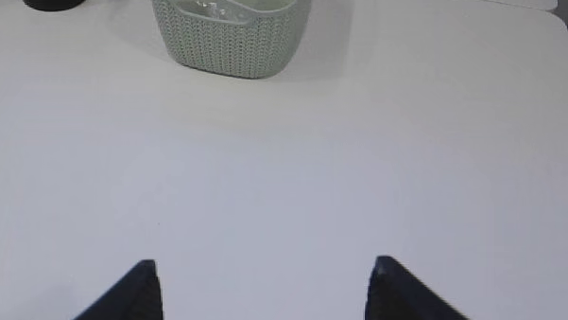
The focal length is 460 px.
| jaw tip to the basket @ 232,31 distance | 0.37 meters |
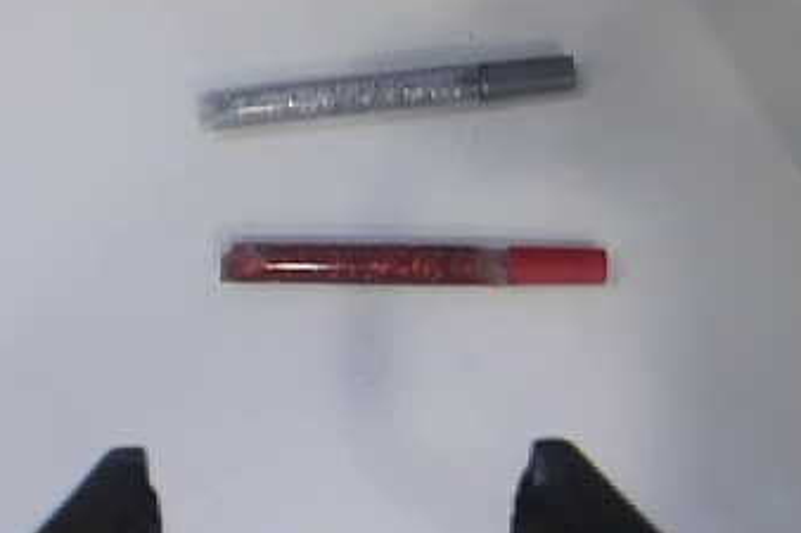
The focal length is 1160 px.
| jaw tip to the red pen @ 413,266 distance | 0.27 meters |
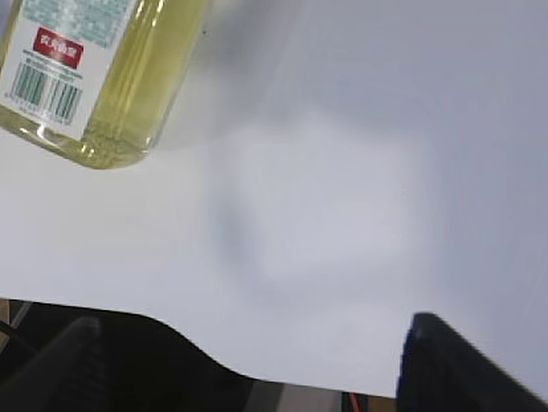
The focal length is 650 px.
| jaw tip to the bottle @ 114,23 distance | 0.15 meters |
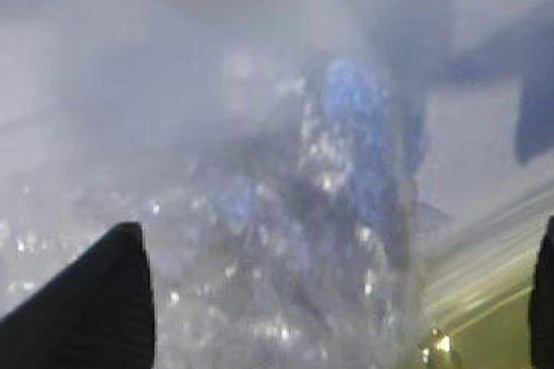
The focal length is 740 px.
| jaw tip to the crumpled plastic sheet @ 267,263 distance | 0.04 meters |
